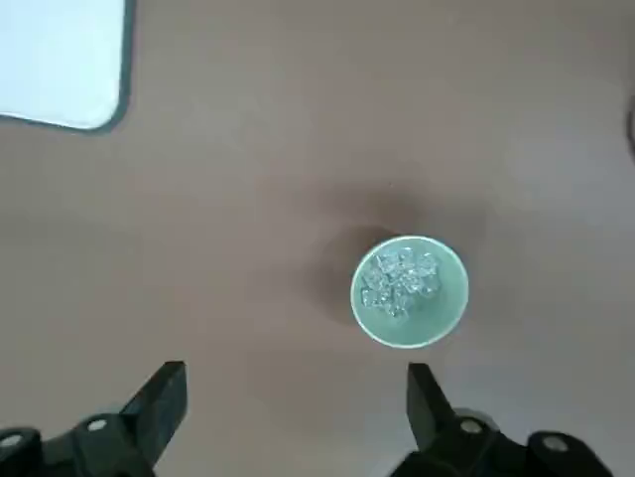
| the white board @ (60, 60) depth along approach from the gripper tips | 9.8 inches |
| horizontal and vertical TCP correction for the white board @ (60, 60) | Left by 10.0 inches / up by 8.0 inches |
